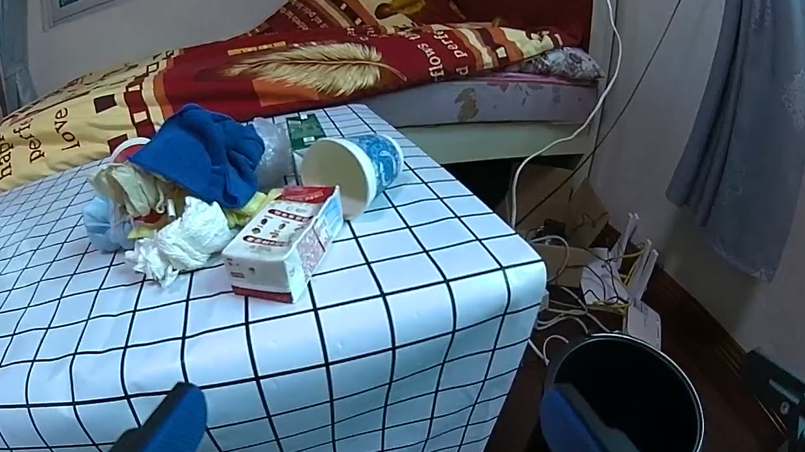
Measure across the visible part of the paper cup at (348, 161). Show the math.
True size ≈ 6.4 cm
Edges: (326, 139), (379, 192)
Apparent size = √((379 − 326)² + (192 − 139)²) = 75 px
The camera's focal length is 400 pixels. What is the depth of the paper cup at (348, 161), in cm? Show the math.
Depth = focal length × true size / apparent size = 400 × 6.4 / 75 = 34.1 cm
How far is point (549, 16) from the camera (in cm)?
93.3
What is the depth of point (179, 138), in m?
0.304
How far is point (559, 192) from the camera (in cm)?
105.1
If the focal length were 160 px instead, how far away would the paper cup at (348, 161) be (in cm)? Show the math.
Depth = focal length × true size / apparent size = 160 × 6.4 / 75 = 13.7 cm
